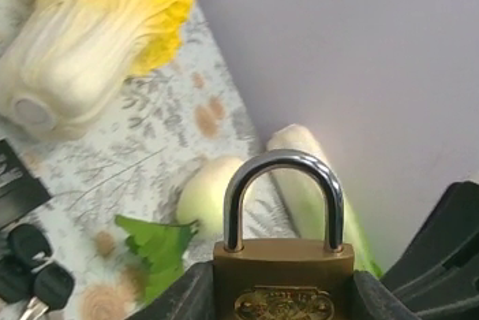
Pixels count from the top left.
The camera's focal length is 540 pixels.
1. Which side of the thin key at pixel <27, 241> is the inner side, facing the brass padlock, in the image, left or right?
right
2. To pan the camera from the thin key at pixel <27, 241> toward the brass padlock, which way should it not turn, right or left?
left
